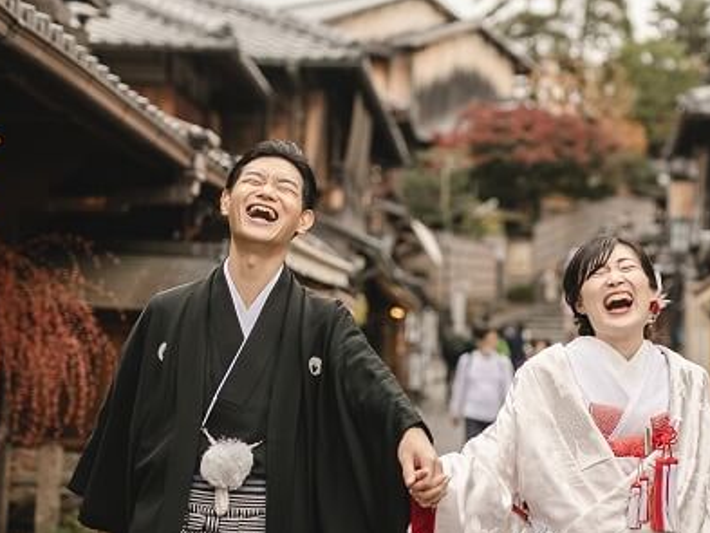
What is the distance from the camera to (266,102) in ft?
75.3

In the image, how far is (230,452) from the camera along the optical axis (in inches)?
176

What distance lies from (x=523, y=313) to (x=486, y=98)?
24.5ft

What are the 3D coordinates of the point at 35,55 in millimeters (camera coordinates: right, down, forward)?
(-1700, -1128, 8536)

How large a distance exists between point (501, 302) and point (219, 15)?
73.1 ft

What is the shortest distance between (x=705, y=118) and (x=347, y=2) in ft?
61.4

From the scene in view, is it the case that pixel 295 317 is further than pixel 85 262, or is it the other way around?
pixel 85 262

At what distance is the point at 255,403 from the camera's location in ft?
14.9

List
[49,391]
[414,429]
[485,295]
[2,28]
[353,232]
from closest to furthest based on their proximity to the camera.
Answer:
[414,429] < [2,28] < [49,391] < [353,232] < [485,295]

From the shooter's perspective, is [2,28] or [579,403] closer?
[579,403]

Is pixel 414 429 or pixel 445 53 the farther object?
pixel 445 53

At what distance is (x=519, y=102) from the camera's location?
153 ft

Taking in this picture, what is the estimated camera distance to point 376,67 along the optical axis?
4327 cm

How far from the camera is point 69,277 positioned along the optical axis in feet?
39.6

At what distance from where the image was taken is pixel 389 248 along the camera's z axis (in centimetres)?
3624

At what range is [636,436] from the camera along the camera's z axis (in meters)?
4.95

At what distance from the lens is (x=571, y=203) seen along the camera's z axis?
47.7 m

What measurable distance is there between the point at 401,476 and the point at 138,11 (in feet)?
57.0

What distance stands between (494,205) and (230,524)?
45.8 metres

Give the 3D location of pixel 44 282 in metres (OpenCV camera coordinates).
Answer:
(-2.24, 0.12, 11.51)

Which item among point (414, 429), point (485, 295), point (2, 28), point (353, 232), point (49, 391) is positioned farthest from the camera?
point (485, 295)

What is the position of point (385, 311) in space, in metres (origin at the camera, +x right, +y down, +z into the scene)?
(0.71, 1.04, 36.09)

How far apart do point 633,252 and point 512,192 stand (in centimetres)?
4315
